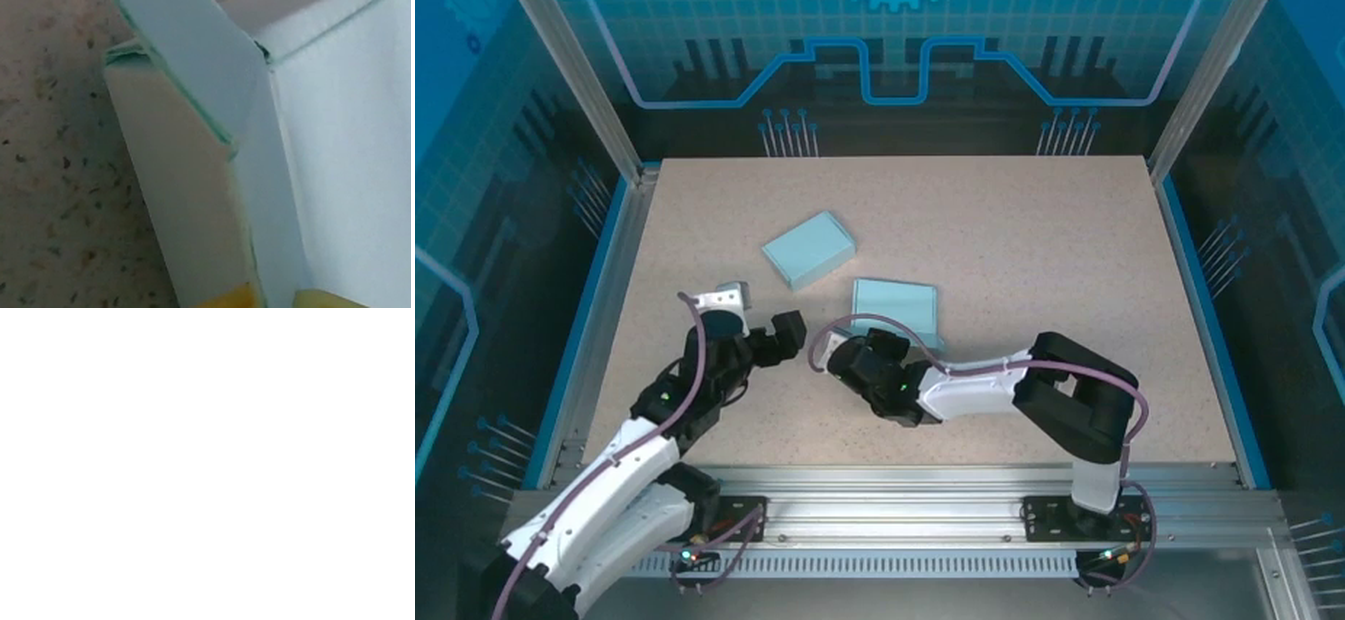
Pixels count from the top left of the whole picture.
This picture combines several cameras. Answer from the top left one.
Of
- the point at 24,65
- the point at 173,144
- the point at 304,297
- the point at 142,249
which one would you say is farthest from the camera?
the point at 142,249

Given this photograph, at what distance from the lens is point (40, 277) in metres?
0.13

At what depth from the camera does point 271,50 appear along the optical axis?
3.65 inches

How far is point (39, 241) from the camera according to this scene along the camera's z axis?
133 millimetres

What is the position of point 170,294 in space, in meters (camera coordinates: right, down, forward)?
(-0.009, 0.038, 0.158)

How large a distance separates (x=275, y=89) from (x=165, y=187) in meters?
0.04

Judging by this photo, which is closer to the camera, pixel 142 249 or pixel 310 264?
pixel 310 264

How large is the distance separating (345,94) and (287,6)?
0.073 ft

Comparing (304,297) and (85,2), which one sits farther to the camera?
(85,2)

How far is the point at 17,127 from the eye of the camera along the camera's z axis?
0.429ft

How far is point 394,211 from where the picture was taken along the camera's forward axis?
0.13 m

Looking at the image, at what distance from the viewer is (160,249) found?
15.6cm

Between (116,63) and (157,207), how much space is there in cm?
3.6

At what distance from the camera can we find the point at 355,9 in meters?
0.11

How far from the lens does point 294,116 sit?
0.10m

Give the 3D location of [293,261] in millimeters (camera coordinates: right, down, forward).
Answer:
(14, 17, 89)

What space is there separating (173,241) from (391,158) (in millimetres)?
55
